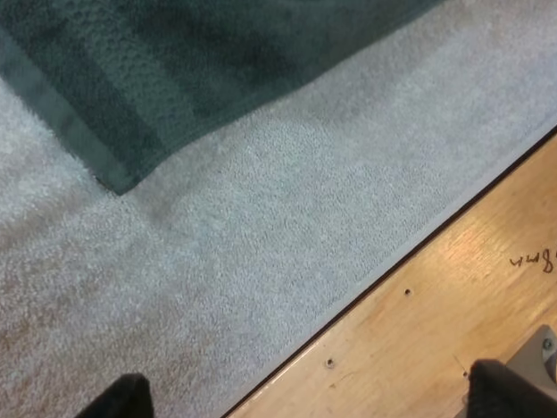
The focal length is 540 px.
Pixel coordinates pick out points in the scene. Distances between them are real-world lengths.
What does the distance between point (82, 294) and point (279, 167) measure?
133mm

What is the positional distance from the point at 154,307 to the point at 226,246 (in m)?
0.053

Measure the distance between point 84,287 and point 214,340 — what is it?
7.8 centimetres

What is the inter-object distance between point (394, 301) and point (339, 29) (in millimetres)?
173

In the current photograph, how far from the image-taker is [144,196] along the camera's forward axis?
0.308 m

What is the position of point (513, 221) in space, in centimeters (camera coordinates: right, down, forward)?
(16.0, 0.8, 37.0)

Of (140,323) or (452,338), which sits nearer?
(140,323)

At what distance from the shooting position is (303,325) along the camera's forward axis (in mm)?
330

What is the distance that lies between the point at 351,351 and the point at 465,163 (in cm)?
14.6

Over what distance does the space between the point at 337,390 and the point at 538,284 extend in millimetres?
160

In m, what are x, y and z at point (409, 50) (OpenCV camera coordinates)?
(0.085, -0.103, 0.354)

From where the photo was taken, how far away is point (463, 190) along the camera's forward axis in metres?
0.362

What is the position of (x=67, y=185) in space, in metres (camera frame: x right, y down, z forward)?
(-0.114, -0.013, 0.299)

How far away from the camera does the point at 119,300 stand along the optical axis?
304 millimetres

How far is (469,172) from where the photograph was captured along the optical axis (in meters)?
0.363

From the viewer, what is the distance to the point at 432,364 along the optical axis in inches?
13.74

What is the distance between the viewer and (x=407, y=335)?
0.344 m

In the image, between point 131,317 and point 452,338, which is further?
point 452,338

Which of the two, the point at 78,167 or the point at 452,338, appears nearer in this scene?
the point at 78,167

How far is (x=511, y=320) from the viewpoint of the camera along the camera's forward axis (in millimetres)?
366

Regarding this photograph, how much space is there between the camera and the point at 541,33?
0.382 metres
